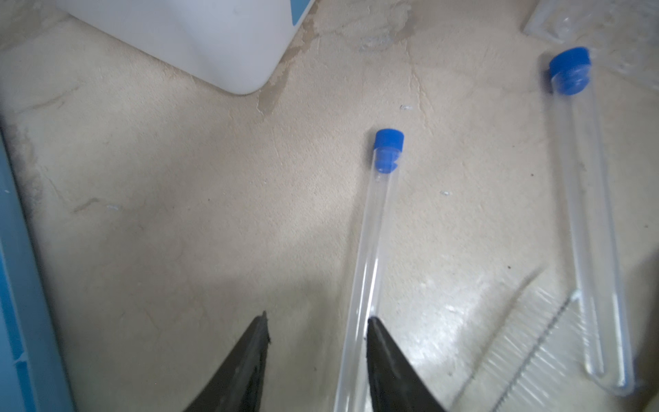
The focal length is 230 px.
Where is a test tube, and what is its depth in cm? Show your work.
Location: (388, 148)
Edge pixels: (355, 269), (383, 273)
Apparent span = sqrt((383 - 355)**2 + (273 - 269)**2) = 28 px
Actual span ~ 1.5 cm
Depth = focal length * actual span / apparent span = 230 * 1.5 / 28 = 12.3 cm
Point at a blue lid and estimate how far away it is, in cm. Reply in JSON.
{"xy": [570, 65], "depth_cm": 12.7}
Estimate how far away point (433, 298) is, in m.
0.121
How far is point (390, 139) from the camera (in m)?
0.127
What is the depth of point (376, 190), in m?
0.134
